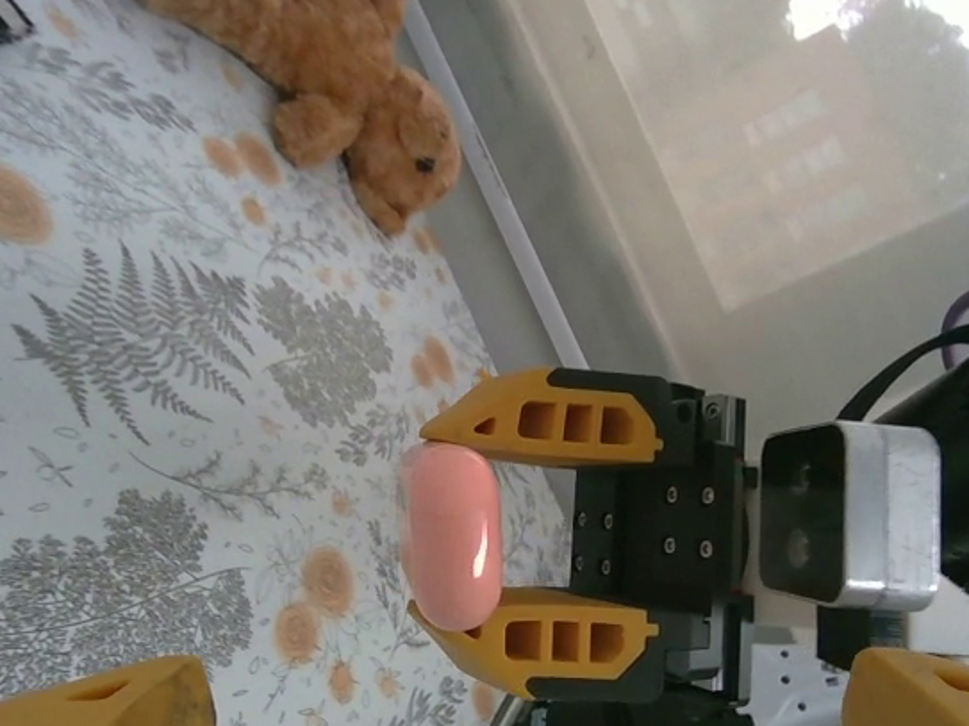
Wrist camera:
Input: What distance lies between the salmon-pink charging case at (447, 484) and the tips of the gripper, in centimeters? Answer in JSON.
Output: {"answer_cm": 7}
